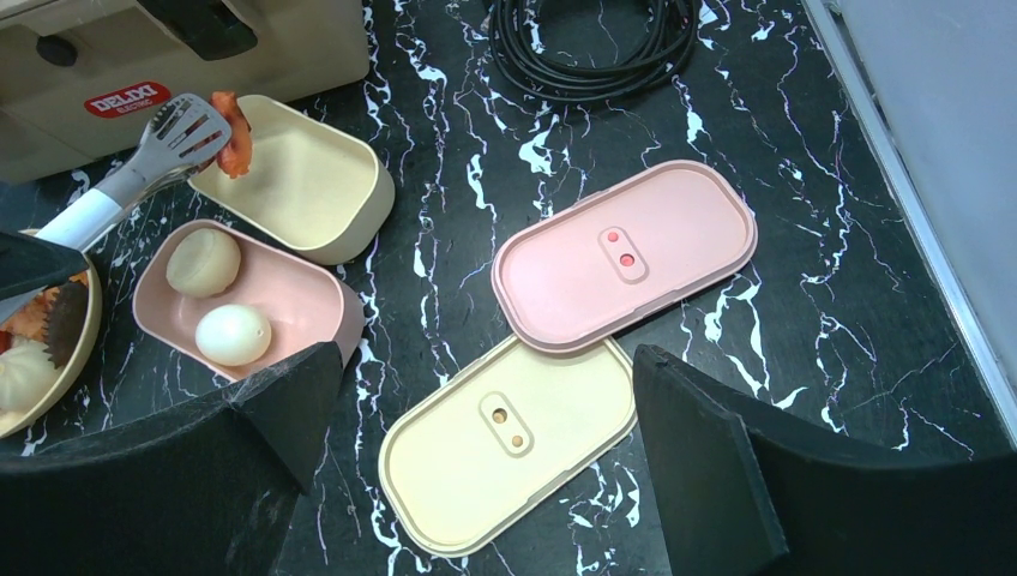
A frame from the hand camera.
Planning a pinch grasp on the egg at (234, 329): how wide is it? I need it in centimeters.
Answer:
5 cm
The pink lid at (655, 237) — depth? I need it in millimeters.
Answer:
374 mm
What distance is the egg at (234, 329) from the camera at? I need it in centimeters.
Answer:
38 cm
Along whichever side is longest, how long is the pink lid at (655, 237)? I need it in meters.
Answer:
0.19 m
